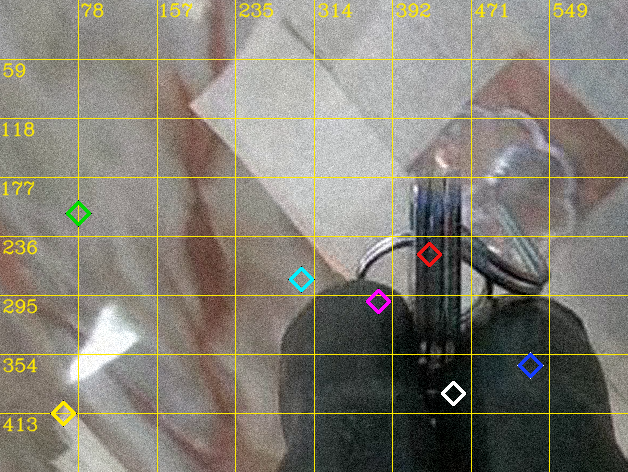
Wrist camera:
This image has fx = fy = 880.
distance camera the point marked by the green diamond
It's 9.0in away.
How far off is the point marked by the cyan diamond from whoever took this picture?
I'd estimate 6.7in.
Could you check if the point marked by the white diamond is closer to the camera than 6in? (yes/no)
Yes
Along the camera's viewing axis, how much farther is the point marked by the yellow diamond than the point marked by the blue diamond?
10.0in, approximately.
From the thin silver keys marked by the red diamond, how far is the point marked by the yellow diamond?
I'd say 10.8in.
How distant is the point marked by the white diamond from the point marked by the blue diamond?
It comes to 0.4in.
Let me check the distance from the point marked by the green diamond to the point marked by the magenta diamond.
About 5.8in apart.
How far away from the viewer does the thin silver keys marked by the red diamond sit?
Approximately 3.9in.
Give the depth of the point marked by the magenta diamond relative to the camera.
The point marked by the magenta diamond sits about 3.9in away.
